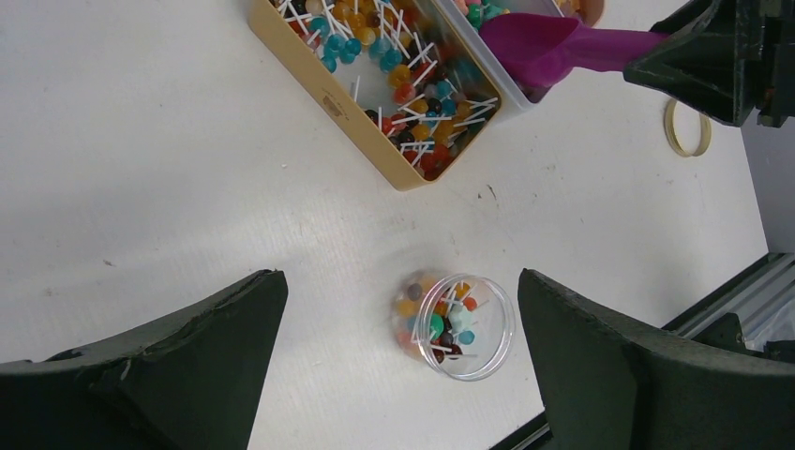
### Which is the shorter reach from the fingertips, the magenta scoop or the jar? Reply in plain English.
The fingertips lie closer to one of the magenta scoop and the jar: the jar.

